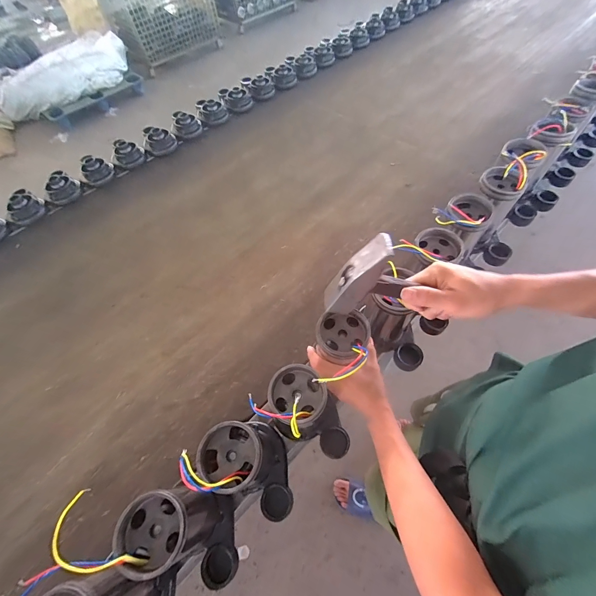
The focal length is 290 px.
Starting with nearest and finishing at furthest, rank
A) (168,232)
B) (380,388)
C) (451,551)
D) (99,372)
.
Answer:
(451,551) < (380,388) < (99,372) < (168,232)

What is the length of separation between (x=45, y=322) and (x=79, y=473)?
0.40 m

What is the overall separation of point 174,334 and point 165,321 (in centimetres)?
5.1

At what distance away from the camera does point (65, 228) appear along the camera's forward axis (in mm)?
944

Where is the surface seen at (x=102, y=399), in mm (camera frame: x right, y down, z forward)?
(-441, 228, 664)

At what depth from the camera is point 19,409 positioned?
0.67m

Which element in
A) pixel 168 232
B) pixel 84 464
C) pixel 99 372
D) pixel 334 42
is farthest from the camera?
pixel 334 42

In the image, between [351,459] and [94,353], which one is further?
[351,459]

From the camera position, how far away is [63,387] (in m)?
0.69

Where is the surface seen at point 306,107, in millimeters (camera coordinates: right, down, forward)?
(36, -765, 1182)

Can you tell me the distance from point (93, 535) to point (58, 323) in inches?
19.64

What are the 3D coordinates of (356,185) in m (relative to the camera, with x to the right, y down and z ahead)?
(0.191, -0.367, 0.957)

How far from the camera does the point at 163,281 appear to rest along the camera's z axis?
2.701 ft

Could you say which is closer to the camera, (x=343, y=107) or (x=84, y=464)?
(x=84, y=464)

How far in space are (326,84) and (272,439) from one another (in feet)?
4.67

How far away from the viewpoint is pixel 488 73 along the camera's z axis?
126.1 centimetres

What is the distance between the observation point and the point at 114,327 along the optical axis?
2.501 feet

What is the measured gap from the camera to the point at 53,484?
591 millimetres

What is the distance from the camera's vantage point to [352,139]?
1098 millimetres

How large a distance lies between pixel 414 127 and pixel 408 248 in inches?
31.09

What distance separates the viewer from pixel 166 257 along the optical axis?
85.6 cm

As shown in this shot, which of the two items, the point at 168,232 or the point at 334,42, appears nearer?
the point at 168,232

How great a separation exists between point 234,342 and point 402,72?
1.46 metres
